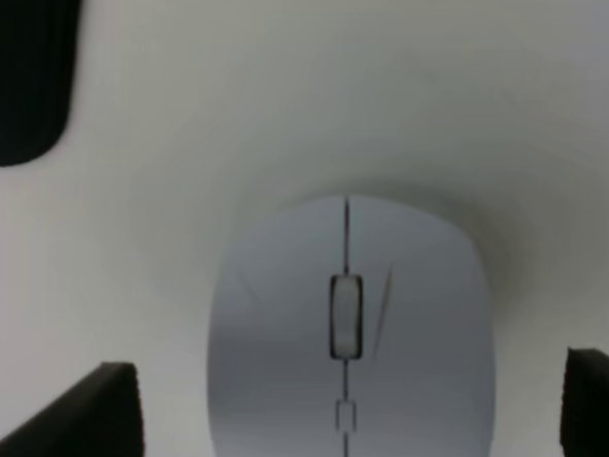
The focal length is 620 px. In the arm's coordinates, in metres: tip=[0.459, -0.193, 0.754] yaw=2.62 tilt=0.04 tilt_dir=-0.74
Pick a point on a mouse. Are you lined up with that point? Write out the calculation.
Mouse: at (351, 354)
Where the gripper would land: (352, 363)
Error right in the picture ≈ 0.000 m
Error up in the picture ≈ 0.001 m
Picture right, in the arm's axes = (cos(yaw), sin(yaw)) = (cos(2.62), sin(2.62)) = (-0.867, 0.498)
Picture up, in the arm's axes = (-sin(yaw), cos(yaw)) = (-0.498, -0.867)
Move = error right · picture right + error up · picture up = 0.000 · (-0.867, 0.498) + 0.001 · (-0.498, -0.867) = (0.000, -0.001) m
Goal = tip + move = (0.459, -0.193) + (0.000, -0.001) = (0.459, -0.194) m
Distance to move = √(0.000² + (-0.001)²) = 0.001 m
Lined up (within 0.02 m)? 0.001 < 0.02, so yes
